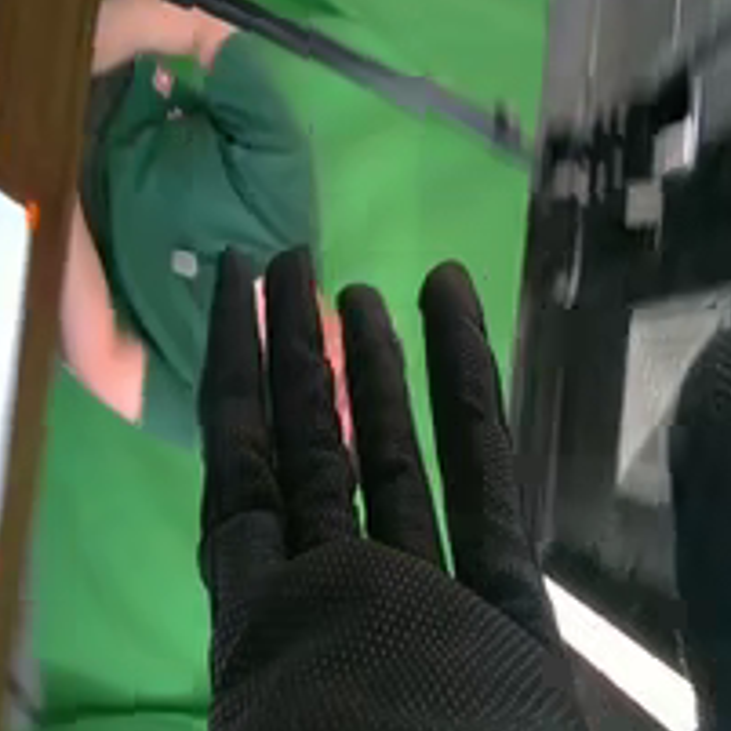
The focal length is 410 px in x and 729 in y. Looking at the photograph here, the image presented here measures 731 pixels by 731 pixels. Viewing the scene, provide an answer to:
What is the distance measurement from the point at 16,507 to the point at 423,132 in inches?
49.03

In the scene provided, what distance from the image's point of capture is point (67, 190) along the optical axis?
37.6 cm

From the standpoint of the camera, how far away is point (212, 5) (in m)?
0.450

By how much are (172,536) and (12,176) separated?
1055mm

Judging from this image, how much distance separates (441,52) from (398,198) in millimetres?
303

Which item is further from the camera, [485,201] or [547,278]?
[547,278]

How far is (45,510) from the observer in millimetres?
1178

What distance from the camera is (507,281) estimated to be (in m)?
1.444

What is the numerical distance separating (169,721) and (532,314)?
8.053 ft

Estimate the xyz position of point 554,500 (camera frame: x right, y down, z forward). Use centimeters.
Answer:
(113.3, 45.5, 243.9)

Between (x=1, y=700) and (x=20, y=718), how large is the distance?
115.1cm

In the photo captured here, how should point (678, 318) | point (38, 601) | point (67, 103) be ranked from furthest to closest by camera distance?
point (678, 318) > point (38, 601) > point (67, 103)

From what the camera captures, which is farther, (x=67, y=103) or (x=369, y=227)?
(x=369, y=227)

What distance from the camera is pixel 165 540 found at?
123.9cm

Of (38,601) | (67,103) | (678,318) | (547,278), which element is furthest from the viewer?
(547,278)

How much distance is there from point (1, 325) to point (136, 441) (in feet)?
3.321

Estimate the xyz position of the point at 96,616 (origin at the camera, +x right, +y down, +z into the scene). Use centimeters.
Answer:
(-79.2, 41.6, 121.1)

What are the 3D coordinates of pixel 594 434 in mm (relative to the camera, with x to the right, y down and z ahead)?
(1241, 211, 2198)

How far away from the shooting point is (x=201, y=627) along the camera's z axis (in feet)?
4.115

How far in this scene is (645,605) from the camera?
1832mm

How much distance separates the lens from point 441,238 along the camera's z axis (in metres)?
1.400

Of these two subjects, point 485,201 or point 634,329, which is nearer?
point 485,201

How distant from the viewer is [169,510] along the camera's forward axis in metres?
1.243
